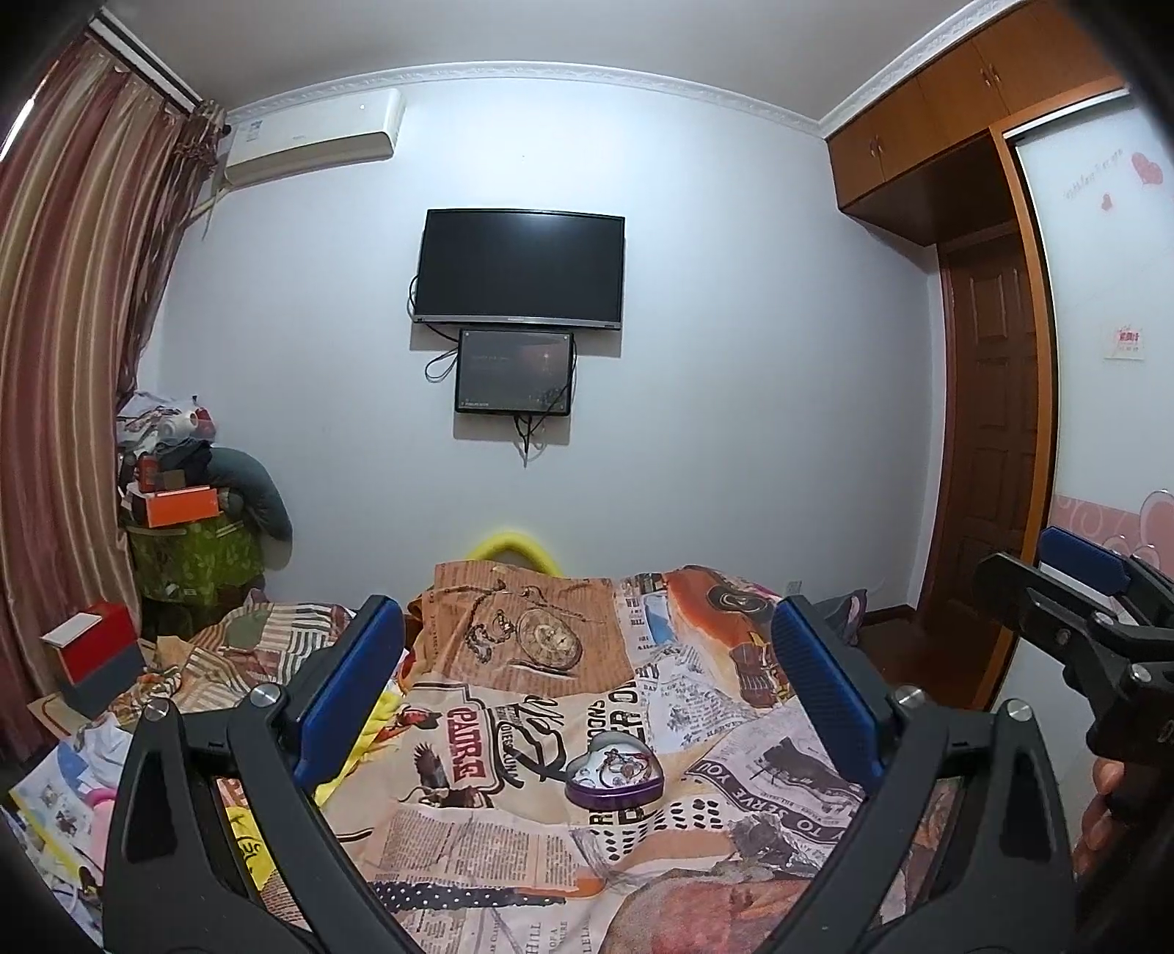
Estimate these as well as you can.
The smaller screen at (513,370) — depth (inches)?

58.9 inches

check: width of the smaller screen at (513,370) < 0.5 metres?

yes

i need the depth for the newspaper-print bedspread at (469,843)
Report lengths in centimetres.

29.3 centimetres

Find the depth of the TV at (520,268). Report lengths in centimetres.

145.7 centimetres

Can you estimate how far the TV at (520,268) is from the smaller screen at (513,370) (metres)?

0.373 metres

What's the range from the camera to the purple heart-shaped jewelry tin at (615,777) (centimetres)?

39.0 centimetres

